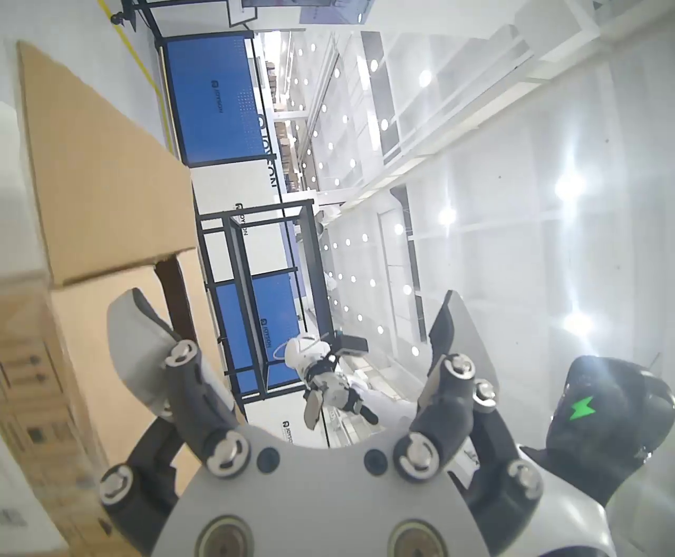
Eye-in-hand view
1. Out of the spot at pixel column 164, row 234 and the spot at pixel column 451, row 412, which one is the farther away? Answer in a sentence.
The spot at pixel column 164, row 234 is deeper.
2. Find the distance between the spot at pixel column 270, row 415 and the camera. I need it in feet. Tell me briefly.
10.4 ft or so.
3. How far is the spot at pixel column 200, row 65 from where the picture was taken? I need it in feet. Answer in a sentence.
The spot at pixel column 200, row 65 sits about 8.8 ft away.
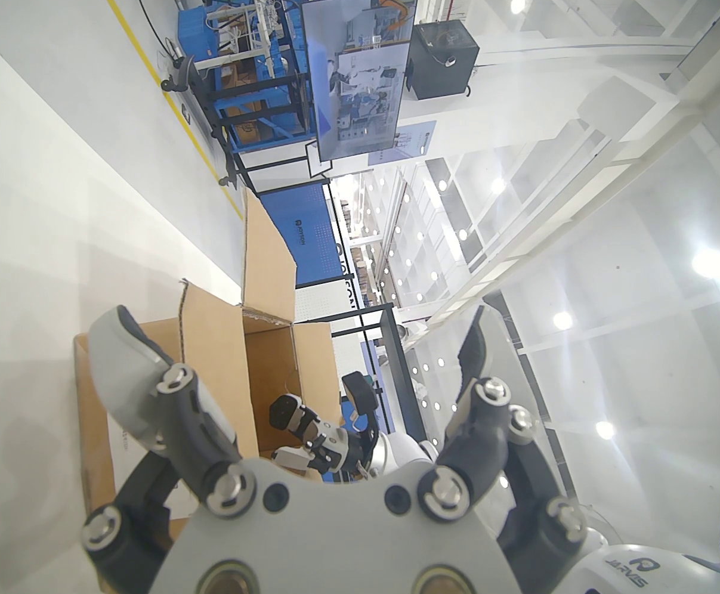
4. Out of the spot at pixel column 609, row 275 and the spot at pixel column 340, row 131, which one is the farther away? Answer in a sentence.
The spot at pixel column 609, row 275 is deeper.
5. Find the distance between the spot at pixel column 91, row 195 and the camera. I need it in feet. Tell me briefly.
0.9 ft or so.
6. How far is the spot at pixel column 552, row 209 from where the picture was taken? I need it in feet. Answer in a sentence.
The spot at pixel column 552, row 209 sits about 13.3 ft away.
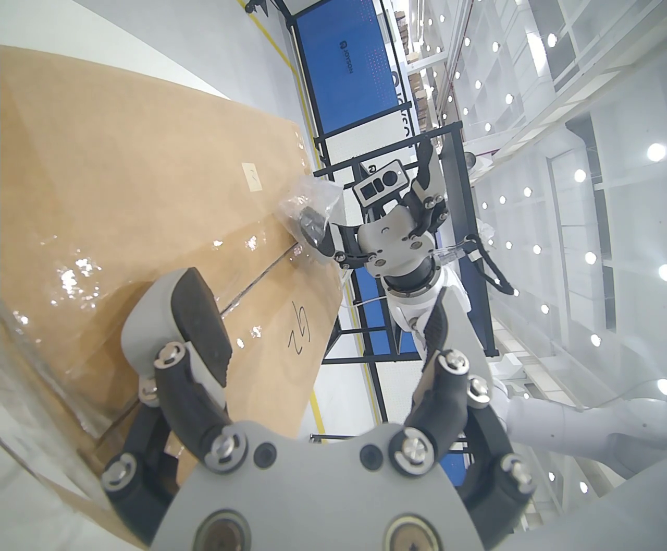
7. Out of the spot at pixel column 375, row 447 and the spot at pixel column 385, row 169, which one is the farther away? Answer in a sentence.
The spot at pixel column 385, row 169 is deeper.
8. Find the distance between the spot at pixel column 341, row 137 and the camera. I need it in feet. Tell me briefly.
9.5 ft or so.
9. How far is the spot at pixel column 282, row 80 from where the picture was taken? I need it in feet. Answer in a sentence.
The spot at pixel column 282, row 80 sits about 7.7 ft away.
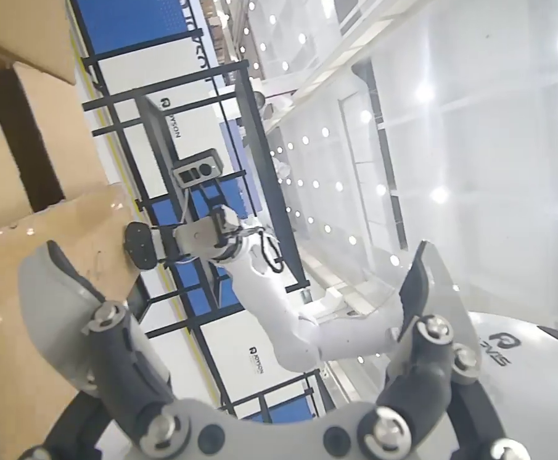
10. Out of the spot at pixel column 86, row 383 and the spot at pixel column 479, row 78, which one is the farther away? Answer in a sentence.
The spot at pixel column 479, row 78 is deeper.
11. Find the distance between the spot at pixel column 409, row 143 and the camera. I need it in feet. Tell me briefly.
16.2 ft or so.
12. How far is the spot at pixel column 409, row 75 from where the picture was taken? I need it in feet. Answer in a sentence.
The spot at pixel column 409, row 75 sits about 14.8 ft away.
